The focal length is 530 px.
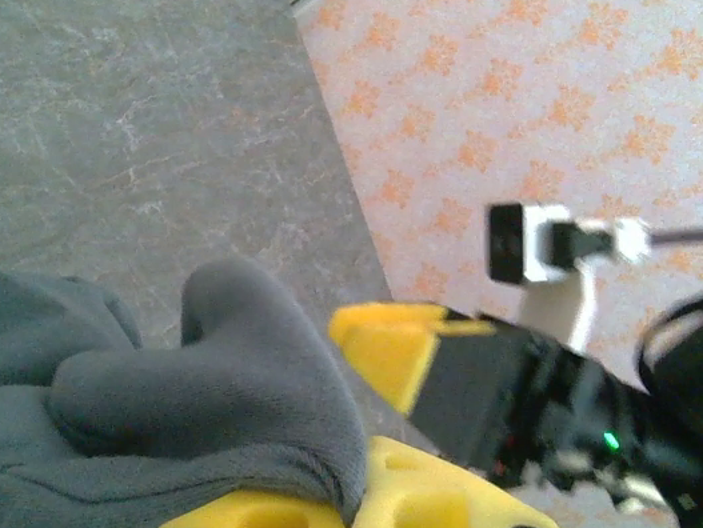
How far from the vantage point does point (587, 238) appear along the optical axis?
0.785ft

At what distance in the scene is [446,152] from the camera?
28.24 inches

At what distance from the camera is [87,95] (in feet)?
1.31

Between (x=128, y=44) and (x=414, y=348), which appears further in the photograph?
(x=128, y=44)

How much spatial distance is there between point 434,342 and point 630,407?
0.377ft

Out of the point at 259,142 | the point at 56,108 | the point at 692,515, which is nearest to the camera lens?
the point at 692,515

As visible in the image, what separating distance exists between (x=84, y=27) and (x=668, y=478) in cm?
50.1

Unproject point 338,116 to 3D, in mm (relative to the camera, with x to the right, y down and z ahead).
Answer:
(-20, -221, 793)

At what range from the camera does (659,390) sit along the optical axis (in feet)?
0.80

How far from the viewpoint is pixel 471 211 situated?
70.7cm

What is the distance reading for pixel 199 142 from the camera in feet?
1.60

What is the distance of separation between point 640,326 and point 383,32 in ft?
1.69

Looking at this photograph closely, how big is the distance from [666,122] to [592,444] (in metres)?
0.49

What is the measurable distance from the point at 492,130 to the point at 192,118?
38.6cm

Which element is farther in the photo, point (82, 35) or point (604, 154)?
point (604, 154)

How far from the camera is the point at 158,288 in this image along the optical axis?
1.296ft

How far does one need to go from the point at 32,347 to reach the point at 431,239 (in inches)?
22.39

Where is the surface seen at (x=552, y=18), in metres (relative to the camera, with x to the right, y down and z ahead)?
(0.244, -0.297, 0.639)

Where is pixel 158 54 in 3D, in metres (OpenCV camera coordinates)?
(-0.178, -0.194, 0.482)

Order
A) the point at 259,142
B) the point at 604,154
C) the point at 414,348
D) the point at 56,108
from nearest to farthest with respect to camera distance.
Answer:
the point at 414,348, the point at 56,108, the point at 259,142, the point at 604,154

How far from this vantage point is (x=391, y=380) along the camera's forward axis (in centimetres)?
20.6

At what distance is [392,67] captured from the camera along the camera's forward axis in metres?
0.74

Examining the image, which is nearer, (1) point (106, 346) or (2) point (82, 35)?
(1) point (106, 346)
